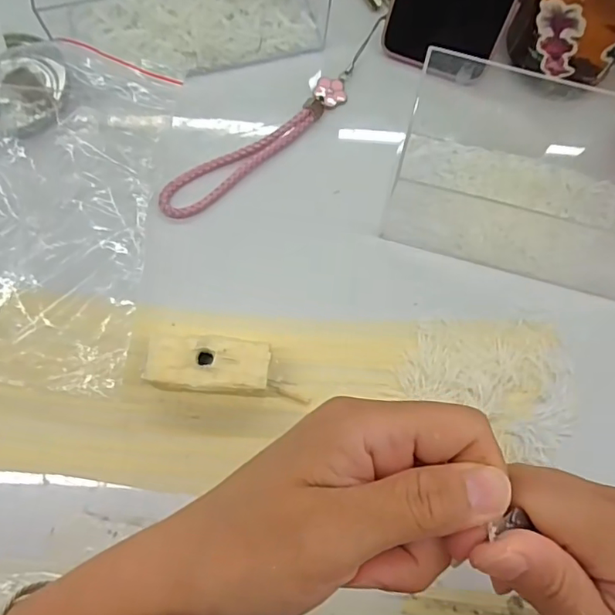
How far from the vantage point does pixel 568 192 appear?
13.52 inches

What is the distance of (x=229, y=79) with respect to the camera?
378 millimetres

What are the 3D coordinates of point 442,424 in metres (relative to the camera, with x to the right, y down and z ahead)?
(0.046, 0.040, 0.179)

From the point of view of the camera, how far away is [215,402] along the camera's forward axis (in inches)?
11.87

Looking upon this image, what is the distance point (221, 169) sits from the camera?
34.5 centimetres

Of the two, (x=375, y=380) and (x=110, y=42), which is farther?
(x=110, y=42)

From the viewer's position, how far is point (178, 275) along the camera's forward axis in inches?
12.52

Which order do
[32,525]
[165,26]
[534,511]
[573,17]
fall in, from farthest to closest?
[165,26], [573,17], [32,525], [534,511]

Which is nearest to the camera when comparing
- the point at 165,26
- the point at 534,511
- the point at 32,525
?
the point at 534,511

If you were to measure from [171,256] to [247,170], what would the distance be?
77 millimetres

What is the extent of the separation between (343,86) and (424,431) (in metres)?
0.27

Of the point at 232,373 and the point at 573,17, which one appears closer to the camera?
the point at 232,373

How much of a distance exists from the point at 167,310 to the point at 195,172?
0.10 m

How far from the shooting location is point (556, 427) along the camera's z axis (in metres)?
0.30

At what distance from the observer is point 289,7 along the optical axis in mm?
384

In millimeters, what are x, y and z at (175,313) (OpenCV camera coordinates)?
(-77, 3, 307)

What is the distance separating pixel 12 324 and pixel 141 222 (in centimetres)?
9.3

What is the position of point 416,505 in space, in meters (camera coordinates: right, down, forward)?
(0.034, 0.061, 0.163)

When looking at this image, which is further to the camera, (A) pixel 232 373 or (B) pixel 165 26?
(B) pixel 165 26

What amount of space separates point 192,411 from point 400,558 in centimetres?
15.4

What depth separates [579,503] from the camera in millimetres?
186

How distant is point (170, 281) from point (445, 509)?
211 mm

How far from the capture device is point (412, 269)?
13.16 inches
